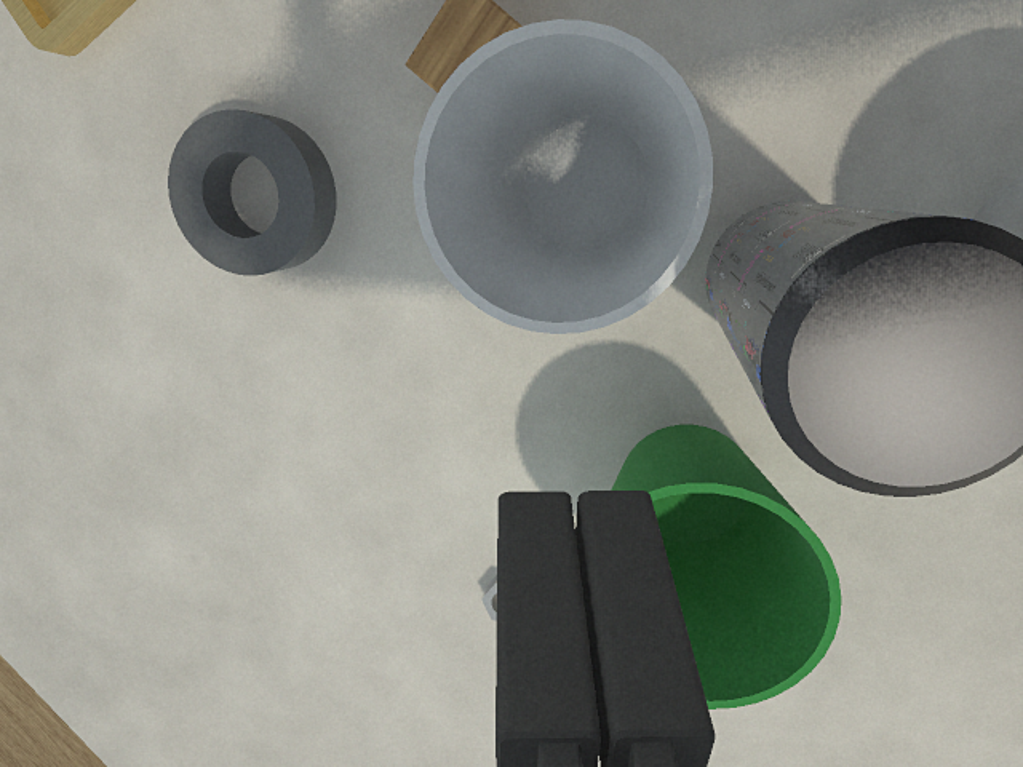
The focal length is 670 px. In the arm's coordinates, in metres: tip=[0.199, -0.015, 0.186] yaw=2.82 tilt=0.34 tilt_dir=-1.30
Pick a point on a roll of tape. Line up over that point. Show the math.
Roll of tape: pixel (211, 194)
Spot straight below the gripper: (615, 321)
Offset right in the image ≈ -0.158 m
Offset up in the image ≈ 0.048 m
Image right, in the arm's axes = (cos(yaw), sin(yaw)) = (cos(2.82), sin(2.82)) = (-0.949, 0.316)
Image up, in the arm's axes = (-sin(yaw), cos(yaw)) = (-0.316, -0.949)
Move = offset right × image right + offset up × image up = -0.158 × (-0.949, 0.316) + 0.048 × (-0.316, -0.949) = (0.135, -0.095) m
New position = tip + move = (0.199, -0.015) + (0.135, -0.095) = (0.334, -0.110) m
Distance to move = √(0.135² + (-0.095)²) = 0.165 m
Lined up before moving (within 0.02 m)? 0.165 ≥ 0.02, so no
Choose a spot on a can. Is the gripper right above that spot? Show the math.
Can: pixel (878, 341)
Spot straight below the gripper: (615, 321)
Offset right in the image ≈ 0.051 m
Offset up in the image ≈ 0.023 m (measured in the arm's xy plane; from this camera angle, the point appears below the landing spot)
Image right, in the arm's axes = (cos(yaw), sin(yaw)) = (cos(2.82), sin(2.82)) = (-0.949, 0.316)
Image up, in the arm's axes = (-sin(yaw), cos(yaw)) = (-0.316, -0.949)
Move = offset right × image right + offset up × image up = 0.051 × (-0.949, 0.316) + 0.023 × (-0.316, -0.949) = (-0.056, -0.006) m
New position = tip + move = (0.199, -0.015) + (-0.056, -0.006) = (0.143, -0.021) m
Distance to move = √((-0.056)² + (-0.006)²) = 0.056 m
Lined up (within 0.02 m)? 0.056 ≥ 0.02, so no
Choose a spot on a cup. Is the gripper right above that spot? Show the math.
Cup: pixel (563, 176)
Spot straight below the gripper: (615, 321)
Offset right in the image ≈ -0.021 m
Offset up in the image ≈ 0.054 m
Image right, in the arm's axes = (cos(yaw), sin(yaw)) = (cos(2.82), sin(2.82)) = (-0.949, 0.316)
Image up, in the arm's axes = (-sin(yaw), cos(yaw)) = (-0.316, -0.949)
Move = offset right × image right + offset up × image up = -0.021 × (-0.949, 0.316) + 0.054 × (-0.316, -0.949) = (0.003, -0.058) m
New position = tip + move = (0.199, -0.015) + (0.003, -0.058) = (0.202, -0.073) m
Distance to move = √(0.003² + (-0.058)²) = 0.058 m
Lined up (within 0.02 m)? 0.058 ≥ 0.02, so no
